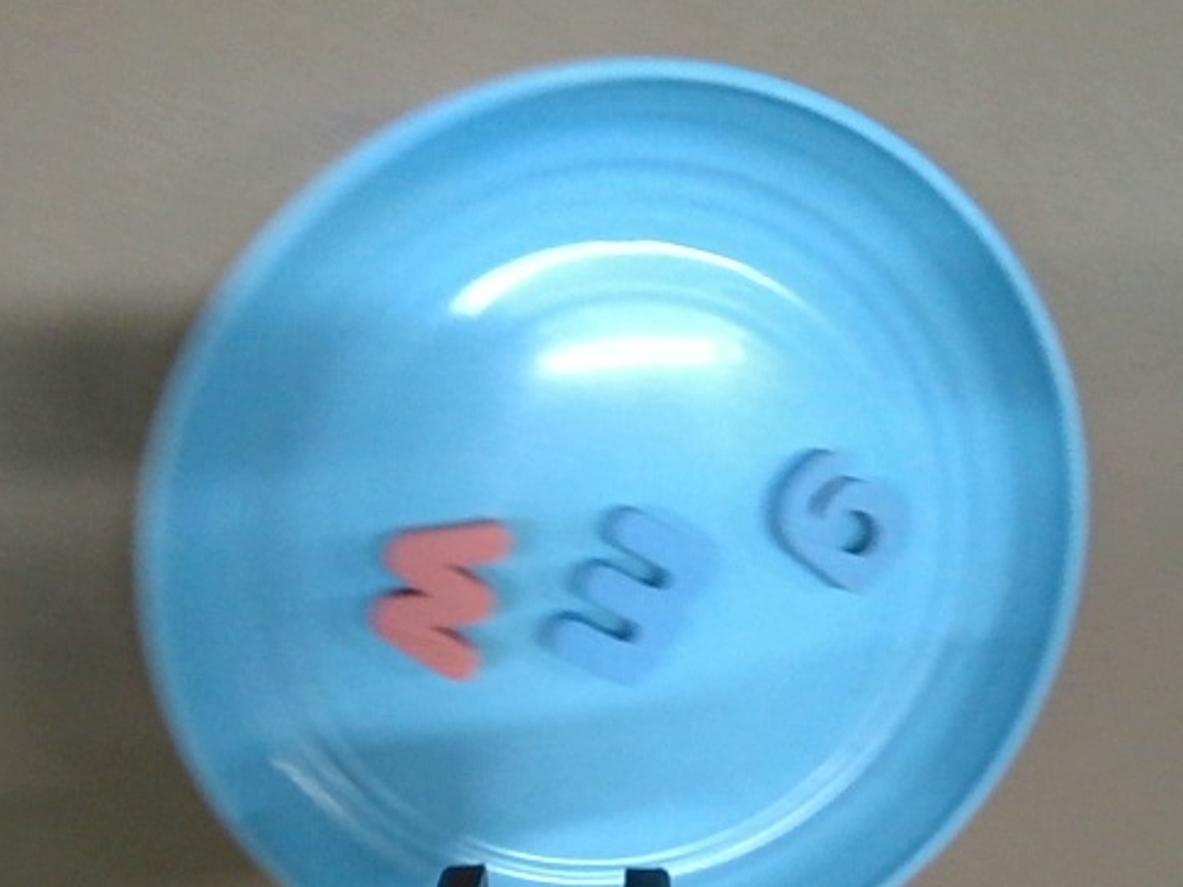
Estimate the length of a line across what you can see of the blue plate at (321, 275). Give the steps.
True span ≈ 19.5 cm
Edges: (137, 520), (1084, 520)
Span in pixels = 1084 - 137 = 947 px
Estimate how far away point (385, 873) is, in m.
0.205
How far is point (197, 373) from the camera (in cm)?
16.4
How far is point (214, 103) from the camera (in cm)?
17.5
